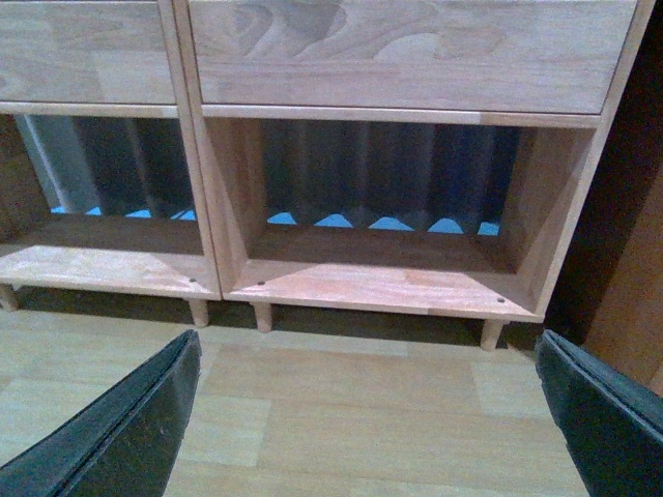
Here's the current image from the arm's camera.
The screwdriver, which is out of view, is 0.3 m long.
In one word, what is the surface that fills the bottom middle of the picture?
Floor

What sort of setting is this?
It is an indoor space with light wooden shelving units standing on short legs.

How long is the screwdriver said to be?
The screwdriver is said to be 0.3 m long.

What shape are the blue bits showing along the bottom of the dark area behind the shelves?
Roughly triangular

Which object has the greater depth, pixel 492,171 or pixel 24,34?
pixel 492,171

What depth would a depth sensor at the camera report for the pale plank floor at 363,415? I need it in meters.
approximately 0.712 m

